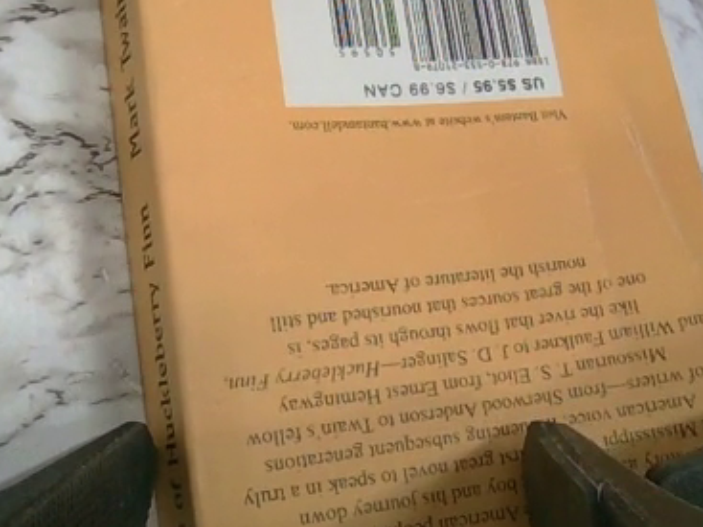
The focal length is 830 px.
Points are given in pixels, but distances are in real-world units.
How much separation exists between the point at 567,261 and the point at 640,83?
4.3 cm

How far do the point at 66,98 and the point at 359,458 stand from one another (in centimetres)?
8.6

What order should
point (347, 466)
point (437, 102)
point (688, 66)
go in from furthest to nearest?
point (688, 66) > point (437, 102) > point (347, 466)

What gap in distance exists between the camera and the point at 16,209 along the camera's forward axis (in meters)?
0.15

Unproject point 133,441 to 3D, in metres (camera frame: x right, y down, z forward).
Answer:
(-0.036, 0.030, 0.136)

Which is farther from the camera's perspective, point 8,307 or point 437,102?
point 437,102

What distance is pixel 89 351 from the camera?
14.9cm

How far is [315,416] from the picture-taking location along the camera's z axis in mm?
141

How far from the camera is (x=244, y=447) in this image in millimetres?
137

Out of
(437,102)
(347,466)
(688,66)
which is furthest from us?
(688,66)

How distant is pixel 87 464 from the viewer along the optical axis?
117 mm

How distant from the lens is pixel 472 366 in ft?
0.49

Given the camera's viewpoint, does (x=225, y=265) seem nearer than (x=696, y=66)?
Yes

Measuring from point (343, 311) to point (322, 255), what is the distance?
0.01 m

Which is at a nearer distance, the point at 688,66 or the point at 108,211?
the point at 108,211

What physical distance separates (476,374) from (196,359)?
50 millimetres

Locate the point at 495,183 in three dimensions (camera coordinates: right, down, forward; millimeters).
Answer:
(27, -15, 159)

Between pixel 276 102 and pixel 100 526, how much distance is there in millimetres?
79

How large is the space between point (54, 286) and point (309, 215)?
0.05m

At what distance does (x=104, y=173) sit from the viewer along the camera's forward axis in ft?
0.53

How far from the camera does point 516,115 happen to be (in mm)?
164

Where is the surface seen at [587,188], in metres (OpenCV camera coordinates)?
(0.046, -0.014, 0.163)

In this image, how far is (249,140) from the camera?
15.1 centimetres
